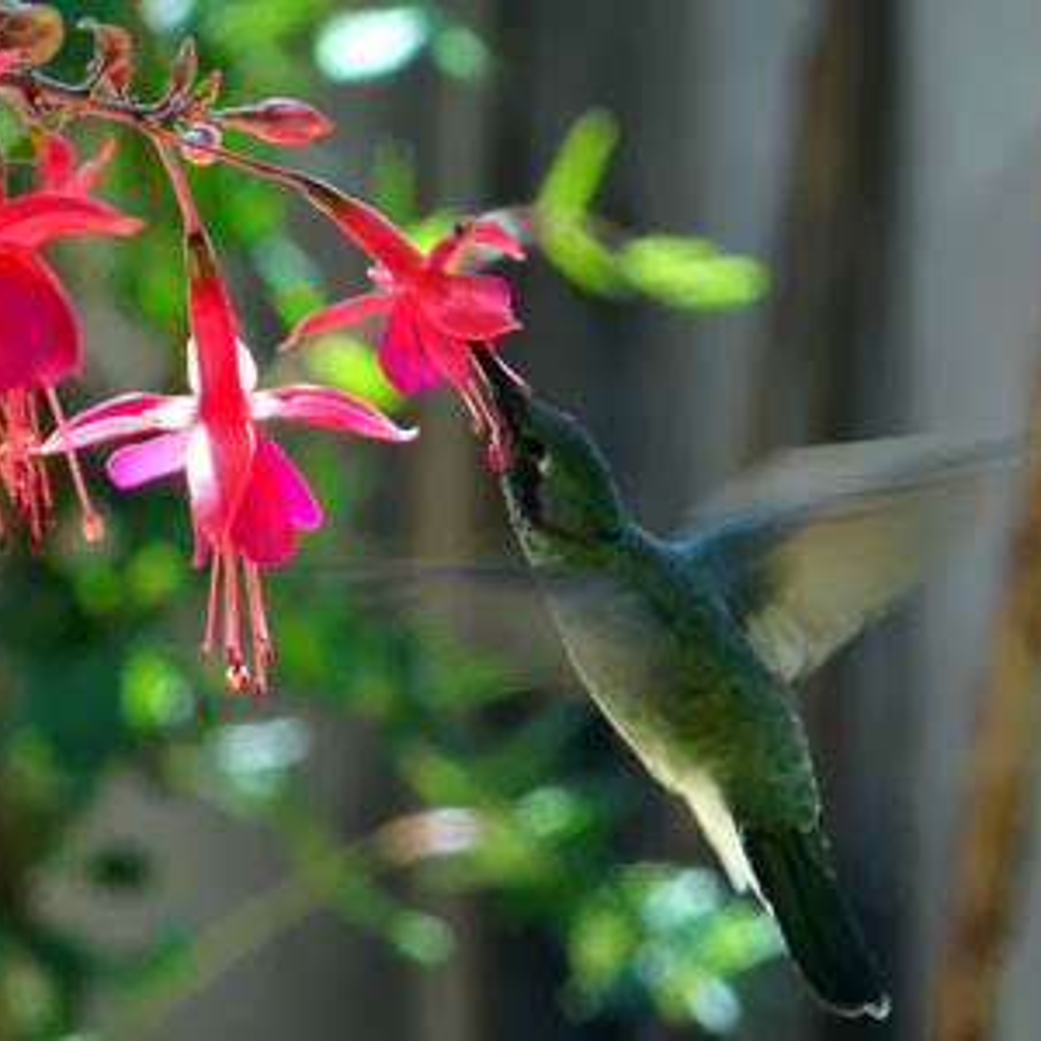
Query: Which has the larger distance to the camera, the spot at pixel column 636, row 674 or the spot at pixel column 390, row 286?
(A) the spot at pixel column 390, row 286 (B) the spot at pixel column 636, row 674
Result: B
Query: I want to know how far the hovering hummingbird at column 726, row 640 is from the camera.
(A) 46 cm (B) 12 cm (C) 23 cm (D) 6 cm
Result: A
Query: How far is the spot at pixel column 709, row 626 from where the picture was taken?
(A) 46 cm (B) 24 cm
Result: A
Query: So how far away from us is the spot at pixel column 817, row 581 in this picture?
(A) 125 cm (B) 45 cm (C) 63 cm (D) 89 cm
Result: B
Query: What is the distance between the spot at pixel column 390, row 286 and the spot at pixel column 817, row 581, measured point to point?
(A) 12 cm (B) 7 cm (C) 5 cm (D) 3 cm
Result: A
